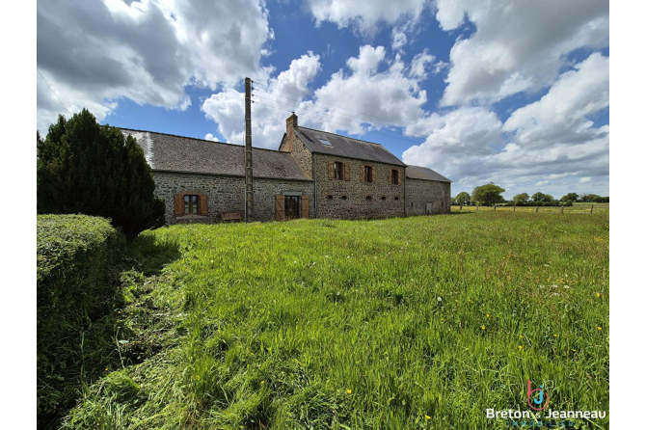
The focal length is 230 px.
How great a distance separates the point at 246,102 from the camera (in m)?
12.8

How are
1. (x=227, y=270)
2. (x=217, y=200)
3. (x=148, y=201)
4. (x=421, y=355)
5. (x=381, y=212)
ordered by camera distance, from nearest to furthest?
(x=421, y=355)
(x=227, y=270)
(x=148, y=201)
(x=217, y=200)
(x=381, y=212)

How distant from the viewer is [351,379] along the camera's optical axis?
1.71 m

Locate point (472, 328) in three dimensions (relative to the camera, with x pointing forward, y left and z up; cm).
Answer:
(239, -157, -119)

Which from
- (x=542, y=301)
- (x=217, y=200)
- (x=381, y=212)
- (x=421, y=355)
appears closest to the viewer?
(x=421, y=355)

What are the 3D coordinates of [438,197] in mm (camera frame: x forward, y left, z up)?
(29484, -14914, 2309)

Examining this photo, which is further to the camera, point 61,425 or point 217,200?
point 217,200

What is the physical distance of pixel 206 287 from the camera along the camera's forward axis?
3289 mm

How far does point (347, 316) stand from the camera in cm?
266

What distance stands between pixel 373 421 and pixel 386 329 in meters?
1.01

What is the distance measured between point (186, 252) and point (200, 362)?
4.02m

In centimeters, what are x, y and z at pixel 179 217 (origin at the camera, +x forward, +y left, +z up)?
(1293, 813, -14)

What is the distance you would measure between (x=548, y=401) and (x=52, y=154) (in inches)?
361

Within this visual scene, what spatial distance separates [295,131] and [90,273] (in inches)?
754

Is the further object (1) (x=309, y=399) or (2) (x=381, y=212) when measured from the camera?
(2) (x=381, y=212)

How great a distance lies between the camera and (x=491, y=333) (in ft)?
7.59

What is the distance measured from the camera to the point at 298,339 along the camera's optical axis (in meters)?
2.17

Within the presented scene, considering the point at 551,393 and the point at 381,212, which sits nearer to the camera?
the point at 551,393

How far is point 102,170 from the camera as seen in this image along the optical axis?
18.3 feet

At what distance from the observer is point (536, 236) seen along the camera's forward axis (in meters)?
7.85

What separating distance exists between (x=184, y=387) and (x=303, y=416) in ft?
3.13

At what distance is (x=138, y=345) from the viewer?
7.45ft

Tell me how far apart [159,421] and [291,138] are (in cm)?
2058
